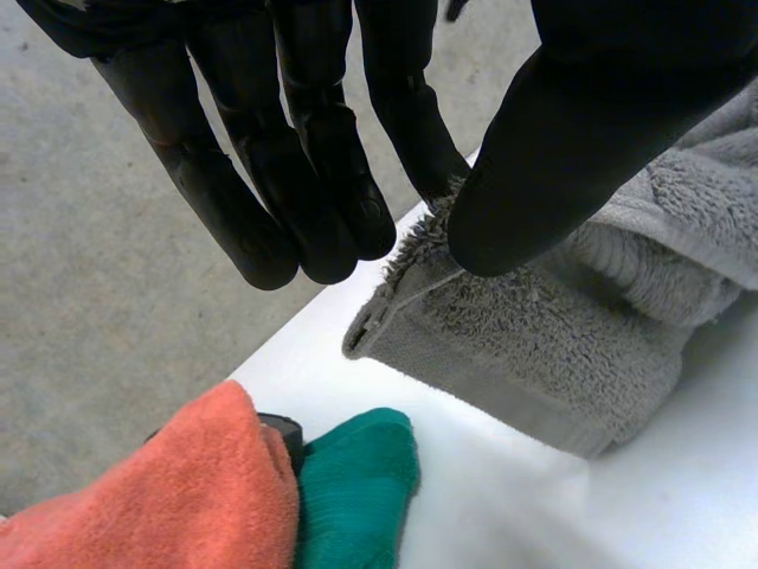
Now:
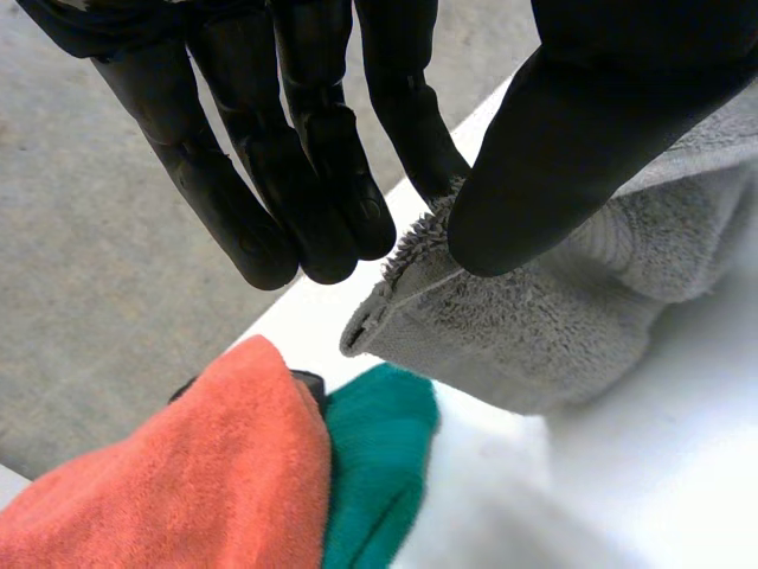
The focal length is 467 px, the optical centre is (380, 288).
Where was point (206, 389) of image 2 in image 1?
[168, 439]
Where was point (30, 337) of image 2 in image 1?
[17, 368]
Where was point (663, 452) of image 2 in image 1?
[657, 538]
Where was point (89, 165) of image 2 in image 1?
[87, 197]
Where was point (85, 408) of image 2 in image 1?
[70, 442]
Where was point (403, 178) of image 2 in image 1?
[405, 214]
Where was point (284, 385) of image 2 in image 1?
[251, 439]
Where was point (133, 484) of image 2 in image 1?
[75, 546]
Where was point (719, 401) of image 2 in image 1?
[720, 481]
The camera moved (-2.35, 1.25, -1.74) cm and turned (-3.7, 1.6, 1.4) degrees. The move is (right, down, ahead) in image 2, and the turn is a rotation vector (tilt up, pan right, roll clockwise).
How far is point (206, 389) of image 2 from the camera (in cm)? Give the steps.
In image 1: (168, 439)
Lens distortion: small
With the camera's turn undone = (168, 439) rotated by (3.7, -1.6, -1.4) degrees = (160, 413)
Parallax in x = 160 - 206 = -46 px
Pixels from centre = 160 - 380 = -220 px
Depth = (focal length · move right - pixels from centre · move ahead) / parallax = (467 · (-2.35) - (-220) · (-1.74)) / (-46) = (-1097.45 - 382.8) / (-46) = -1480.25 / (-46) = 32.2 cm
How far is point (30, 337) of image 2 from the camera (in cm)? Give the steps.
In image 1: (17, 368)
Lens distortion: small
With the camera's turn undone = (17, 368) rotated by (3.7, -1.6, -1.4) degrees = (1, 348)
Parallax in x = 1 - 30 = -29 px
Pixels from centre = 1 - 380 = -379 px
Depth = (focal length · move right - pixels from centre · move ahead) / parallax = (467 · (-2.35) - (-379) · (-1.74)) / (-29) = (-1097.45 - 659.46) / (-29) = -1756.91 / (-29) = 60.6 cm
